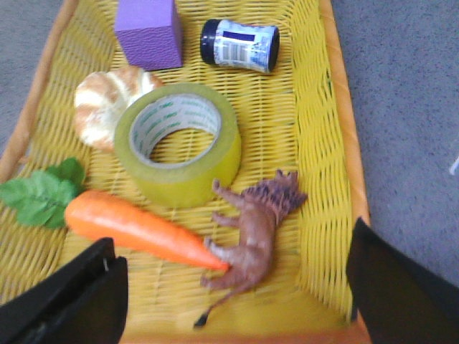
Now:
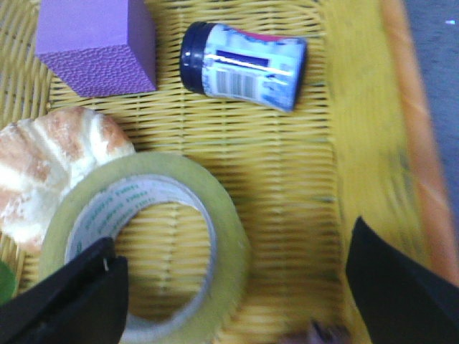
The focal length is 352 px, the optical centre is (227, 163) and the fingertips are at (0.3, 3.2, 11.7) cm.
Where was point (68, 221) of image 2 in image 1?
[131, 117]
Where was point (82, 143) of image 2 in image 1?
[137, 84]
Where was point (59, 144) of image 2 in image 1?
[124, 82]
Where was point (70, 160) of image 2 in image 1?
[129, 94]
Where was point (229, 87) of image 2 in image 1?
[230, 54]
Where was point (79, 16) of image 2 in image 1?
[142, 11]
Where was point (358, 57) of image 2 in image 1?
[309, 38]
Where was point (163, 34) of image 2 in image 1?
[187, 36]
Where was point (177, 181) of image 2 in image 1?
[198, 95]
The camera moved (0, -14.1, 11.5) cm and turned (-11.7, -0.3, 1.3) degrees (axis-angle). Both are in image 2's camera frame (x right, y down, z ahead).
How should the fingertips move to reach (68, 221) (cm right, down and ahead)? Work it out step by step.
In image 1: (131, 117)
Lens distortion: small
With the camera's turn undone = (131, 117) rotated by (11.7, 0.3, -1.3) degrees = (126, 43)
Disparity in y = 43 − 221 = -178 px
Pixels from centre = 43 − 163 = -120 px
Depth = (focal length × move down − pixels from centre × move ahead) / disparity = (352 × (-14.1) − (-120) × 11.5) / (-178) = (-4963.2 − (-1380)) / (-178) = -3583.2 / (-178) = 20.1 cm
Right of the camera = (x − centre x) × depth / focal length = (68 − 227) × 20.1 / 352 = -9.1 cm
Down from the camera = (y − centre y) × depth / focal length = (221 − 163) × 20.1 / 352 = 3.3 cm
Offset = (right, down, depth) − fingertips = (-9.1, 3.3, 20.1) − (0.3, 3.2, 11.7) = (-9.4, 0.1, 8.4) cm
If I closed now, would that point be between the fingertips? no
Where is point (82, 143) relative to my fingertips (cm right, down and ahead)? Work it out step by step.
In image 1: (137, 84)
Lens distortion: small
With the camera's turn undone = (137, 84) rotated by (11.7, 0.3, -1.3) degrees = (130, 6)
Disparity in y = 6 − 143 = -137 px
Pixels from centre = 6 − 163 = -157 px
Depth = (focal length × move down − pixels from centre × move ahead) / disparity = (352 × (-14.1) − (-157) × 11.5) / (-137) = (-4963.2 − (-1805.5)) / (-137) = -3157.7 / (-137) = 23.0 cm
Right of the camera = (x − centre x) × depth / focal length = (82 − 227) × 23.0 / 352 = -9.5 cm
Down from the camera = (y − centre y) × depth / focal length = (143 − 163) × 23.0 / 352 = -1.3 cm
Offset = (right, down, depth) − fingertips = (-9.5, -1.3, 23.0) − (0.3, 3.2, 11.7) = (-9.8, -4.5, 11.3) cm
If I closed now, would that point be between the fingertips? no
